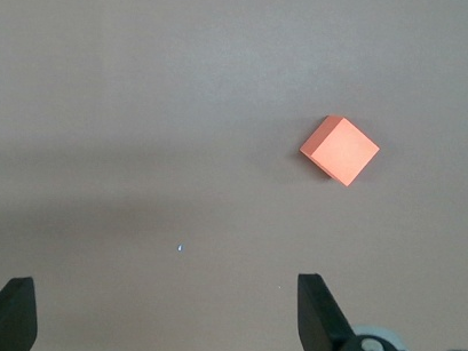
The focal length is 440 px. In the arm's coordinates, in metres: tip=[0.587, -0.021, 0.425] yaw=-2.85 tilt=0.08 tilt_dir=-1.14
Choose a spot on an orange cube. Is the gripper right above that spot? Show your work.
Orange cube: pixel (336, 145)
Where the gripper would land: (189, 155)
Error right in the picture ≈ 0.179 m
Error up in the picture ≈ 0.015 m
Picture right, in the arm's axes = (cos(yaw), sin(yaw)) = (cos(-2.85), sin(-2.85)) = (-0.958, -0.287)
Picture up, in the arm's axes = (-sin(yaw), cos(yaw)) = (0.287, -0.958)
Move = error right × picture right + error up × picture up = 0.179 × (-0.958, -0.287) + 0.015 × (0.287, -0.958) = (-0.167, -0.066) m
New position = tip + move = (0.587, -0.021) + (-0.167, -0.066) = (0.420, -0.087) m
Distance to move = √((-0.167)² + (-0.066)²) = 0.180 m
Lined up (within 0.02 m)? 0.180 ≥ 0.02, so no
